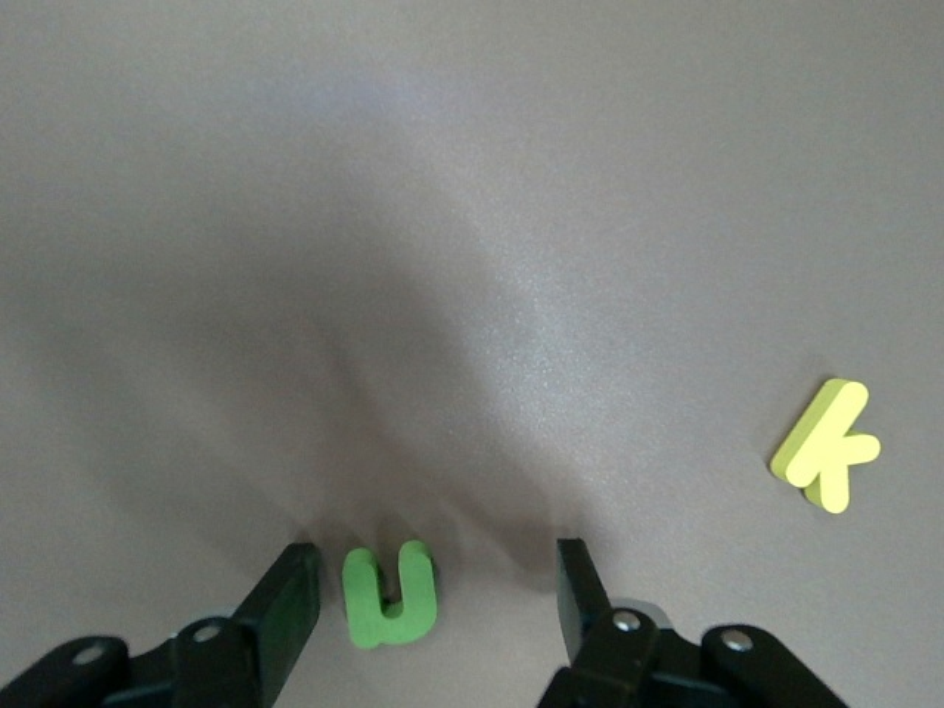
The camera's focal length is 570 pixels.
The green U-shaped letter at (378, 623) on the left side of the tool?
yes
